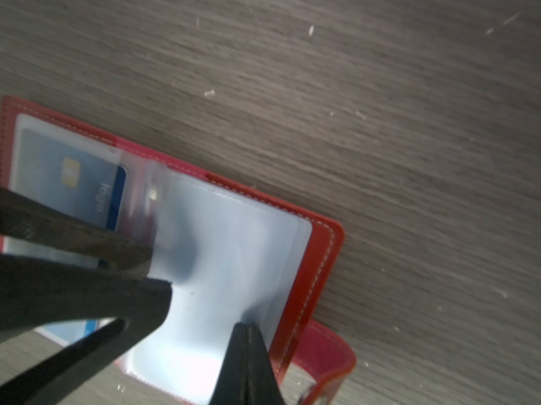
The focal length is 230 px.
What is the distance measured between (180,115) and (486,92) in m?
0.107

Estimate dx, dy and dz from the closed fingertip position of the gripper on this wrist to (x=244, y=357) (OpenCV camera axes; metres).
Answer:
(-0.002, -0.004, -0.022)

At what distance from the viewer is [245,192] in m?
0.090

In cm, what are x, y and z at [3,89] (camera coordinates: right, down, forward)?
(-12.7, -5.0, 9.9)

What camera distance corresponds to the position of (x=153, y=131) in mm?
93

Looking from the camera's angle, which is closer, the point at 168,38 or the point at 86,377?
the point at 86,377

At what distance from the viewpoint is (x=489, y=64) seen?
7.7 cm

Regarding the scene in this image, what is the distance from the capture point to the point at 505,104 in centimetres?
7.8

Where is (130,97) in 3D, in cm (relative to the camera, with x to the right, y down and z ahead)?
(-6.0, -4.1, 9.2)

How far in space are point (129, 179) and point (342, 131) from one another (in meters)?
0.084

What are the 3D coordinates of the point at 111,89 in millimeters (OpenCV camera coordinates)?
(-68, -45, 92)

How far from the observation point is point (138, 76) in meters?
0.090

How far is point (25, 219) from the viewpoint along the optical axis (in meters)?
0.062

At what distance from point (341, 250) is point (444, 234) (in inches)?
1.40

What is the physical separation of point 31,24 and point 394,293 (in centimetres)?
18.6

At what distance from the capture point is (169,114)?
0.299 ft

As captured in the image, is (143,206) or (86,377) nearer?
(86,377)

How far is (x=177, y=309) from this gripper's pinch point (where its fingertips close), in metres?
0.035

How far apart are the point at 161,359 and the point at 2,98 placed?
5.40 inches

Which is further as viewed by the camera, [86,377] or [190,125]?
[190,125]

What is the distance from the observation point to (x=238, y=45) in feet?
0.277

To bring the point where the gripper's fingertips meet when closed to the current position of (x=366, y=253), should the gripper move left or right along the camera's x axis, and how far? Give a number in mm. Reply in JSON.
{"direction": "right", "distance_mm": 43}

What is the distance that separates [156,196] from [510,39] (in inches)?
5.05

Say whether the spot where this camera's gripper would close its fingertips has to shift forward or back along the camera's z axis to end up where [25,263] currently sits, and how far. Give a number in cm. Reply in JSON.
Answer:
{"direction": "back", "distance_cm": 4.9}

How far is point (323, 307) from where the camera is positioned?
0.316 feet
